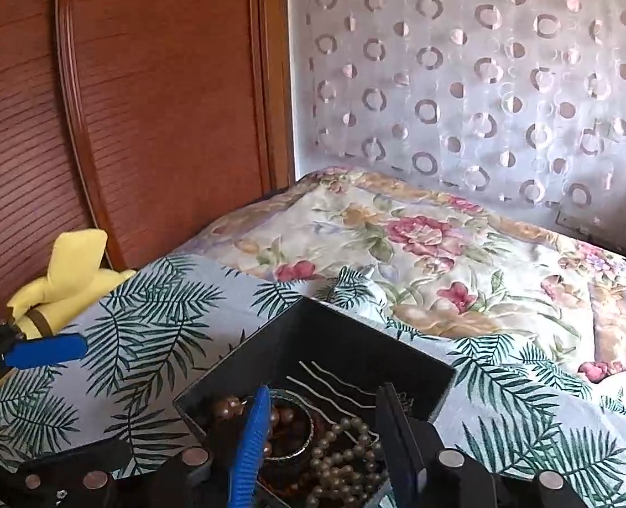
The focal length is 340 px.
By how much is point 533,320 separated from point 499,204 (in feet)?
4.250

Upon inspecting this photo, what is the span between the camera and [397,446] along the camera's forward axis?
0.255 feet

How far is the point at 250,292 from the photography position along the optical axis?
359 millimetres

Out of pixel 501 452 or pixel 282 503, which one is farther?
pixel 501 452

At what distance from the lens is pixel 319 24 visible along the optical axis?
1.787m

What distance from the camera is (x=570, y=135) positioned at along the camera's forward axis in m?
1.337

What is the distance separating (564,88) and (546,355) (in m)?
1.501

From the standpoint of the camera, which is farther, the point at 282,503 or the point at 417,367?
the point at 417,367

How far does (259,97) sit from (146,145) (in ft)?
1.639

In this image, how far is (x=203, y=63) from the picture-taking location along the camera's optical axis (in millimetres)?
928

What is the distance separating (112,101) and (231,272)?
0.689 m

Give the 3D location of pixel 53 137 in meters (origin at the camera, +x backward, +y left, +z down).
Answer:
(-0.624, 0.629, -0.318)

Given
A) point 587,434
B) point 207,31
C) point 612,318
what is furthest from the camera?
point 207,31

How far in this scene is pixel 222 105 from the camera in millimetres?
1058

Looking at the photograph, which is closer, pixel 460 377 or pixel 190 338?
pixel 460 377

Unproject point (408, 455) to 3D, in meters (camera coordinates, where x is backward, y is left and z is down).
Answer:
(-0.071, -0.024, 0.049)

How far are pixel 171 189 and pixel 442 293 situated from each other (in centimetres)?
82.7

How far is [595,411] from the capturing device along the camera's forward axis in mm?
193

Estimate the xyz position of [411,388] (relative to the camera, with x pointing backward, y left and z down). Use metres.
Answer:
(-0.211, -0.067, 0.090)

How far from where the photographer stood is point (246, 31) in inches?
40.18

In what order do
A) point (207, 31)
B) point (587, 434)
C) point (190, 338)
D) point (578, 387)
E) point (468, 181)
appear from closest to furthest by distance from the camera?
point (587, 434) < point (190, 338) < point (578, 387) < point (207, 31) < point (468, 181)

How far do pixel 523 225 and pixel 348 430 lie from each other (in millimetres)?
1188

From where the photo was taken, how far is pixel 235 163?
1197 millimetres
